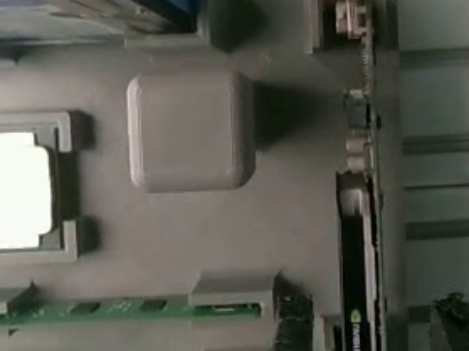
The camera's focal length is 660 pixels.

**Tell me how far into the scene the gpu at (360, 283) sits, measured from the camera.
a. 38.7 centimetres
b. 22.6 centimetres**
b

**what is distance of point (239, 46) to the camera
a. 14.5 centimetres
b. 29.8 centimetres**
b

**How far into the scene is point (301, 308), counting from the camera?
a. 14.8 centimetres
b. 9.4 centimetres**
a

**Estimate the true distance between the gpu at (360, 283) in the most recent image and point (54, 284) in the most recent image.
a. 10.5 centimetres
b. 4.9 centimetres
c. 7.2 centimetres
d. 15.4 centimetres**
d

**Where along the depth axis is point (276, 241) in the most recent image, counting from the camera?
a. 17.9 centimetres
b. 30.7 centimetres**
b

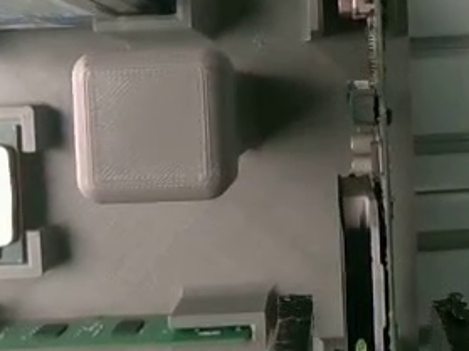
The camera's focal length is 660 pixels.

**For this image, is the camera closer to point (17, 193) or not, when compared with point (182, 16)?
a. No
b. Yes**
a

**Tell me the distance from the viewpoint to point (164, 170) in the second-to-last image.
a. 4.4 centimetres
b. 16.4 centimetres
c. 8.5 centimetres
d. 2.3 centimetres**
b

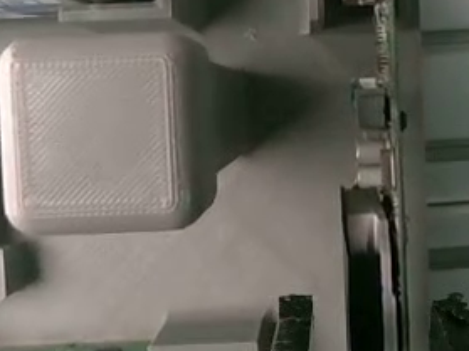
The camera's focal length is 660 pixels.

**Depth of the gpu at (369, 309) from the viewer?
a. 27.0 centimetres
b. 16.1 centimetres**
b

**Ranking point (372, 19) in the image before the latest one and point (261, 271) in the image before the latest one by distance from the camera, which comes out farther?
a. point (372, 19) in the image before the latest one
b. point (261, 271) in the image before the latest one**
b

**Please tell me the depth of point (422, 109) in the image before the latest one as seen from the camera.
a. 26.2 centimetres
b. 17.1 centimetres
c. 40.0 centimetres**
a

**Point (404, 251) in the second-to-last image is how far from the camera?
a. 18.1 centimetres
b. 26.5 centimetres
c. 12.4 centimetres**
b

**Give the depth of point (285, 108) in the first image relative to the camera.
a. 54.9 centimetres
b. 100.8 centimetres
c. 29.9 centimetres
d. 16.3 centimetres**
c

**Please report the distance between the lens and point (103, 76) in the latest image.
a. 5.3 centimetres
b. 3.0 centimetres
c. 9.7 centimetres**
c

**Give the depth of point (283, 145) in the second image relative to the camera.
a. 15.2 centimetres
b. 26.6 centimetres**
b

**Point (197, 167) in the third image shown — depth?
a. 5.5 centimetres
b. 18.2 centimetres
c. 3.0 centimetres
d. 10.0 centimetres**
d

